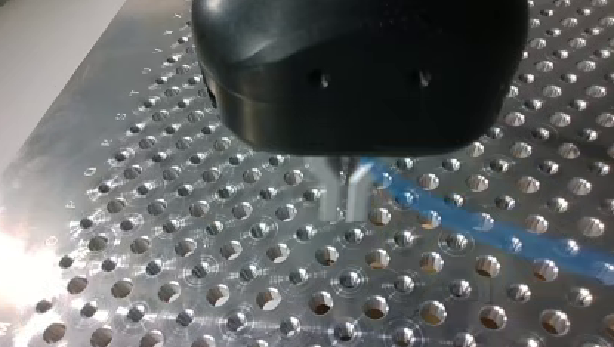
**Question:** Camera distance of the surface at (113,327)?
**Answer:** 17.0 centimeters

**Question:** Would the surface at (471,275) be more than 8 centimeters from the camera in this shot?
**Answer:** yes

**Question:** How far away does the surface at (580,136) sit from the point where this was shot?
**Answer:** 20.2 centimeters

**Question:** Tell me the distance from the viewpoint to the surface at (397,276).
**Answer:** 16.9 centimeters

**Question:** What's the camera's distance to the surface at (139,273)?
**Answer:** 18.4 centimeters

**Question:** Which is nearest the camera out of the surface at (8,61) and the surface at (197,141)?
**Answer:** the surface at (197,141)

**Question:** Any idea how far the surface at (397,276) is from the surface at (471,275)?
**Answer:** 2.7 centimeters

